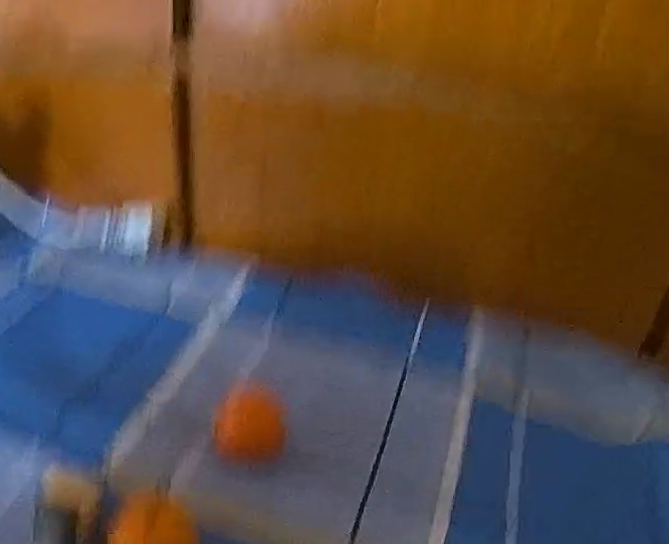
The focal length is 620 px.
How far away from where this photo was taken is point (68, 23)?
1.398ft

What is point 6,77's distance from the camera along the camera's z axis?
0.458 meters

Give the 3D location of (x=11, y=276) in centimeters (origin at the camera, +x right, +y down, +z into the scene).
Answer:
(-24.3, -0.6, 42.7)

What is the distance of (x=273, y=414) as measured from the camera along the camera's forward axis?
297 mm

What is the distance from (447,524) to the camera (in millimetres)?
284

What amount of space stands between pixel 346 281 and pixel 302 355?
0.108 metres

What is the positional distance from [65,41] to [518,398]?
0.419 m

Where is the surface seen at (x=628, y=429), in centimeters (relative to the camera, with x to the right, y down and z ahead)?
(19.3, 9.0, 35.9)

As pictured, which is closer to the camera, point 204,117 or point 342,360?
point 342,360

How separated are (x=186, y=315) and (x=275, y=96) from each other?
0.547ft

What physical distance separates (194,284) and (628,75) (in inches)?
13.17

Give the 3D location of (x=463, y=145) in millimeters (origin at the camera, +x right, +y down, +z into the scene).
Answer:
(88, -88, 410)

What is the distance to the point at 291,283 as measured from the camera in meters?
0.450

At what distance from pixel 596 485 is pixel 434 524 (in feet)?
0.355

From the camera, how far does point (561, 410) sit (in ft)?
1.212

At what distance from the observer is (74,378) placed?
1.106 ft

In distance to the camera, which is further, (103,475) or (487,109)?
(487,109)

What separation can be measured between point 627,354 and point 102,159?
1.446 feet

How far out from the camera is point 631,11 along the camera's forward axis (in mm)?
338

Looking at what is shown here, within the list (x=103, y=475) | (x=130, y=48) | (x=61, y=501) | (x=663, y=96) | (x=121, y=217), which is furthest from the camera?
(x=121, y=217)

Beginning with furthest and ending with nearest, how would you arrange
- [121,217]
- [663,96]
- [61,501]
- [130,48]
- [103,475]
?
[121,217] > [130,48] > [663,96] > [103,475] > [61,501]

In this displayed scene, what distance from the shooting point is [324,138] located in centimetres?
43.2

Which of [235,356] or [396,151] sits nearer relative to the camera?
[235,356]
